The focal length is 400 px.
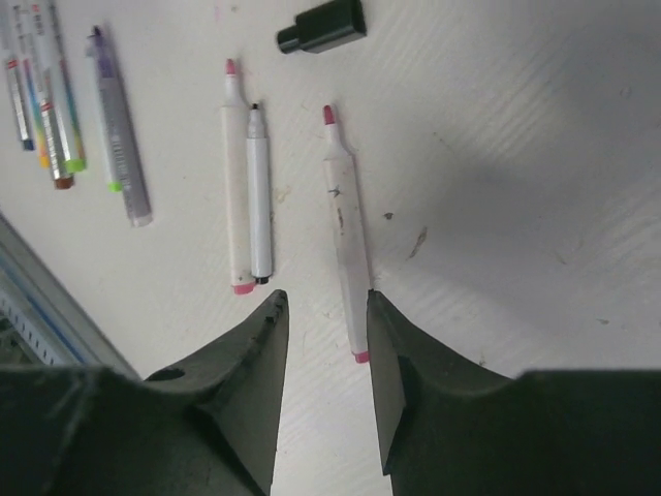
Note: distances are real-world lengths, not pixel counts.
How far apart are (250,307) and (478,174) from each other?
0.137 metres

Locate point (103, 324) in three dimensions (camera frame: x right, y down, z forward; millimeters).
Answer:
(-173, 56, 302)

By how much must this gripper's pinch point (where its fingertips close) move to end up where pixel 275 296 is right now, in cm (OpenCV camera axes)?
(-1.8, -0.2, -1.4)

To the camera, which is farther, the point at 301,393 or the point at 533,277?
the point at 301,393

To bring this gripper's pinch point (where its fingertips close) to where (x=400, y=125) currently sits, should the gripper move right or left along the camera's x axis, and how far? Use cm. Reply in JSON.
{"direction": "right", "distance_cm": 2.7}

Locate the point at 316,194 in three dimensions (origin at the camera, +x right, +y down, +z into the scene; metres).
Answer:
(-0.007, -0.025, 0.179)

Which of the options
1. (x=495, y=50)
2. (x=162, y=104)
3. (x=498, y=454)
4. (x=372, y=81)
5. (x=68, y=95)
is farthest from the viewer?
(x=68, y=95)

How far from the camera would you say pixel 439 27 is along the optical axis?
0.446 ft

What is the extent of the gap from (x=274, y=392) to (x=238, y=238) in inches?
4.04

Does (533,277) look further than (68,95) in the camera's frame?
No

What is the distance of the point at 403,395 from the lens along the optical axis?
0.075 m

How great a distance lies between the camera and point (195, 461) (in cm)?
5.6

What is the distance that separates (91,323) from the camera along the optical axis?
31.9 cm

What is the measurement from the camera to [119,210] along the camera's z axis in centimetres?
25.0

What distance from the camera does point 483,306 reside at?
0.520 feet

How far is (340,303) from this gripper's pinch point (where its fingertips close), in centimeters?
4.3

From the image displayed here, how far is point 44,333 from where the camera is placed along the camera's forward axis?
0.361 m

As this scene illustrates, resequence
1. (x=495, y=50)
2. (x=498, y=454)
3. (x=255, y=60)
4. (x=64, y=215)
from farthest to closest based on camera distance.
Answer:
(x=64, y=215)
(x=255, y=60)
(x=495, y=50)
(x=498, y=454)

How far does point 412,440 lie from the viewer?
0.226 feet

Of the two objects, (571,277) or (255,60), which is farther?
(255,60)

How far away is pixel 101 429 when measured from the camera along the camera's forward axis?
0.111 feet

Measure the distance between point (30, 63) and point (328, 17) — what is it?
0.663 ft

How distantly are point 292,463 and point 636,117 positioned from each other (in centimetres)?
24.2

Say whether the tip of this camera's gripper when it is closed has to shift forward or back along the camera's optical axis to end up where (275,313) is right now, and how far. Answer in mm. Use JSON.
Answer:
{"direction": "back", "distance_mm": 34}

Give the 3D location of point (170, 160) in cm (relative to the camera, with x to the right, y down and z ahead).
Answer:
(-8.7, -4.9, 21.6)

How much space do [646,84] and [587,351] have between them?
0.296ft

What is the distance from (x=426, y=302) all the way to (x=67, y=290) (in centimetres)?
29.2
